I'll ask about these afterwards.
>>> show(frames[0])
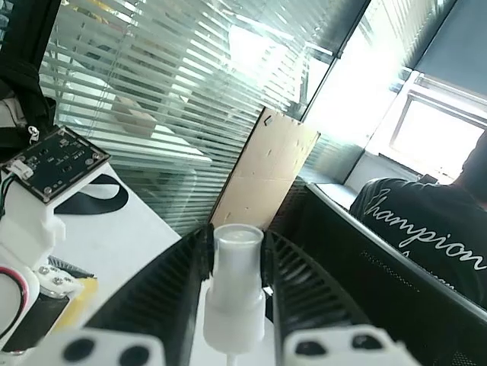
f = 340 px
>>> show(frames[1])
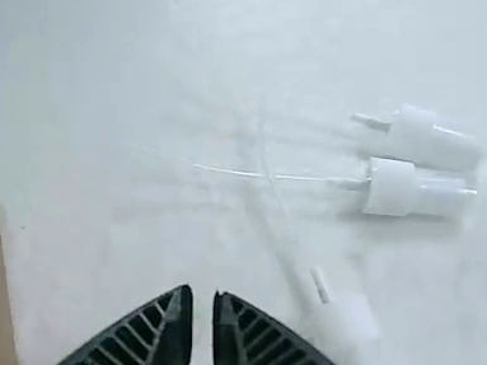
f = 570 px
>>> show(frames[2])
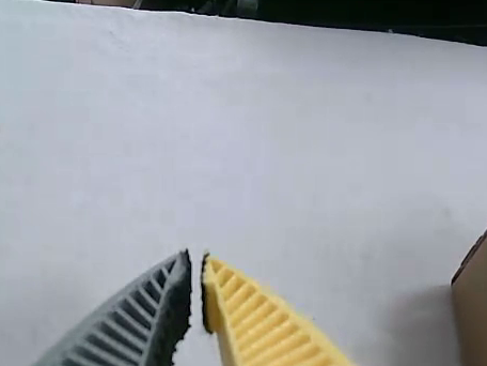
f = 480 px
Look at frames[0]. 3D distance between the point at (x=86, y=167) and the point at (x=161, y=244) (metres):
0.407
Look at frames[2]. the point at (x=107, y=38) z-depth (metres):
0.398
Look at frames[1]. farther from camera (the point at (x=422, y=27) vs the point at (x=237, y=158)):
point at (x=422, y=27)
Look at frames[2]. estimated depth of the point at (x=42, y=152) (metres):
0.305
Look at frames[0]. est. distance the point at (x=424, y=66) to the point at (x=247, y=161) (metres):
1.508
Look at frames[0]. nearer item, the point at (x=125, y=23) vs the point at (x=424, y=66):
point at (x=125, y=23)
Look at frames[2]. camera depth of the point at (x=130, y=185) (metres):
0.288
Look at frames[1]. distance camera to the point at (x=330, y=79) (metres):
0.323
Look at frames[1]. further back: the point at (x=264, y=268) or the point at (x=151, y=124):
point at (x=151, y=124)
